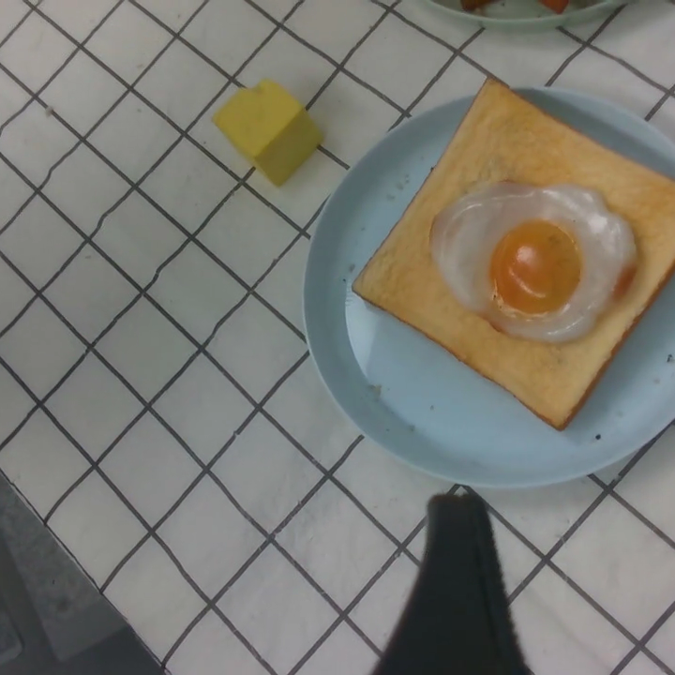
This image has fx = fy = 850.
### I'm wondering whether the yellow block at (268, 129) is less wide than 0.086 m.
Yep

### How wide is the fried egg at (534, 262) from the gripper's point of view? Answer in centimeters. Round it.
Around 9 cm

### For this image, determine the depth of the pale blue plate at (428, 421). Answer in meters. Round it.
Around 0.39 m

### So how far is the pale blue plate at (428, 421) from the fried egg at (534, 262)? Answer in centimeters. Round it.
Around 9 cm

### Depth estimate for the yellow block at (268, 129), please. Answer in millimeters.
Around 422 mm

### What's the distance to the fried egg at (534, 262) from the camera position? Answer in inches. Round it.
Around 14 in

